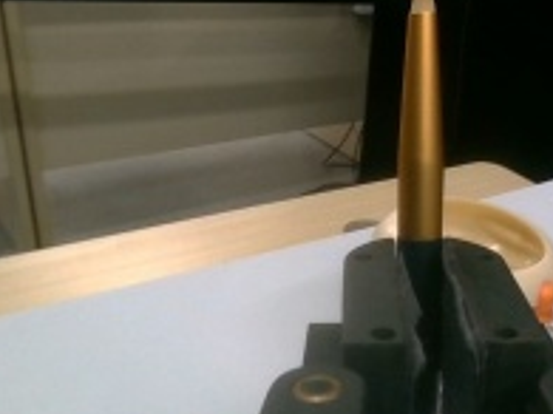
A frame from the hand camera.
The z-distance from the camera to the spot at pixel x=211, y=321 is 39 centimeters.
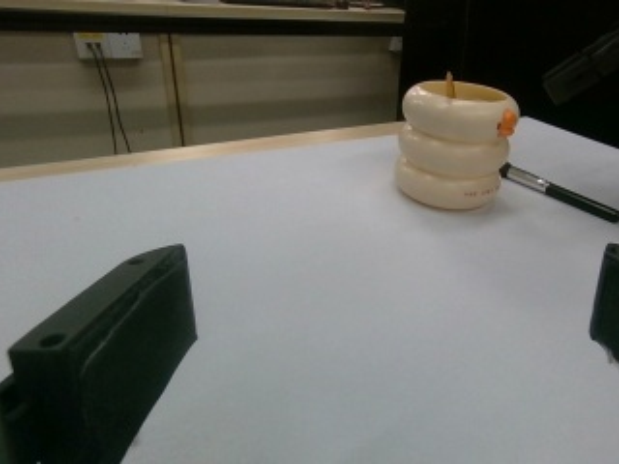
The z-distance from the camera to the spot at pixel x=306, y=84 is 173 centimeters.
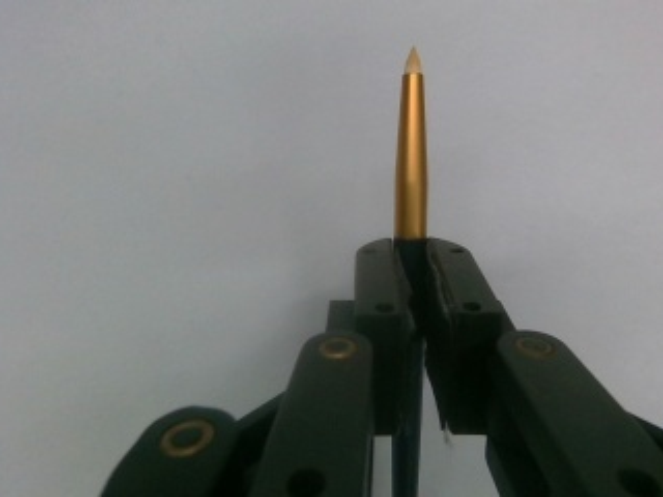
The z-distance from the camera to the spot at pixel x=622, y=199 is 16 centimeters.
